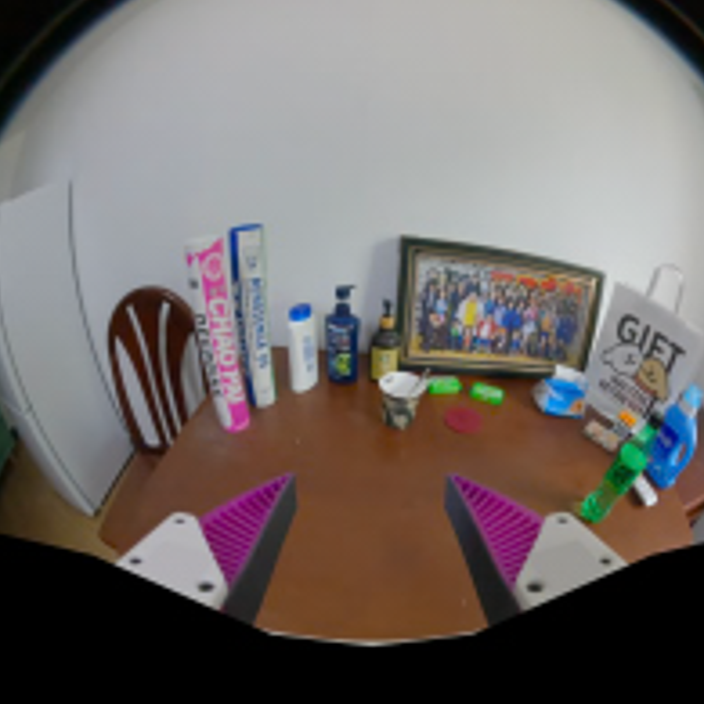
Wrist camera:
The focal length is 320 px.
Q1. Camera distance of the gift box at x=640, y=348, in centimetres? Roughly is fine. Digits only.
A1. 54

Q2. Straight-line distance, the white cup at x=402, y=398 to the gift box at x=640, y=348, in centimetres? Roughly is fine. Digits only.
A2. 64

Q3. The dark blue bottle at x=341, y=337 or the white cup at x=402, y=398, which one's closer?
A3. white cup

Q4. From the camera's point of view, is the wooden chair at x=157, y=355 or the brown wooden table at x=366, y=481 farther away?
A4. wooden chair

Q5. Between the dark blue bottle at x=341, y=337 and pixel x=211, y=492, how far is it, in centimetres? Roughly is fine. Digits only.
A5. 44

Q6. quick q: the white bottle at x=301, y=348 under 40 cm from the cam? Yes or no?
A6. No.

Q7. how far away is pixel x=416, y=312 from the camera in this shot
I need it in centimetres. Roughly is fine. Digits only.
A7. 80

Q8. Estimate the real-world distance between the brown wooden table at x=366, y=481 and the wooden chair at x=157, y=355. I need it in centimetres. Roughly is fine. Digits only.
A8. 74

